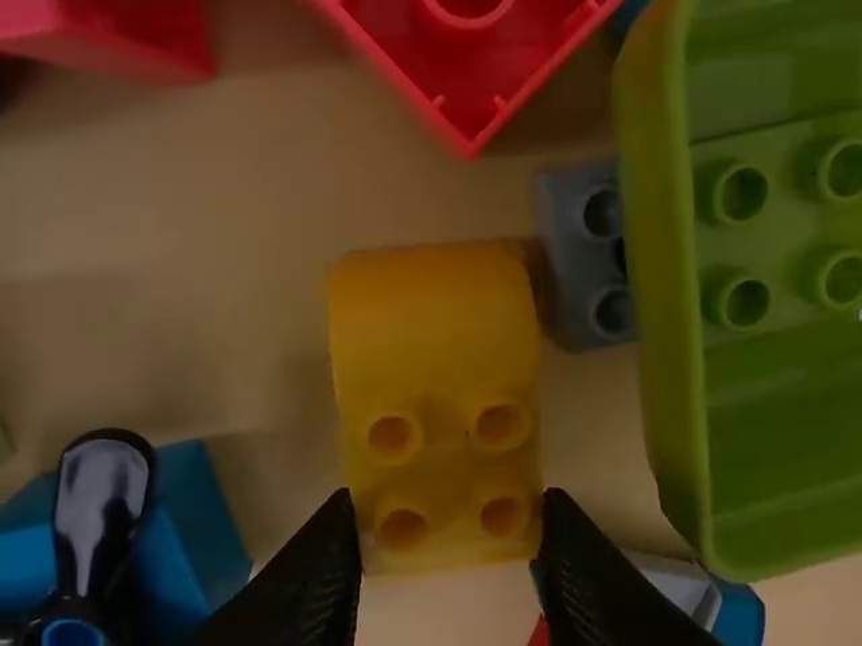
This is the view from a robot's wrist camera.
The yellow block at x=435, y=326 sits 39 mm from the gripper's fingertips.
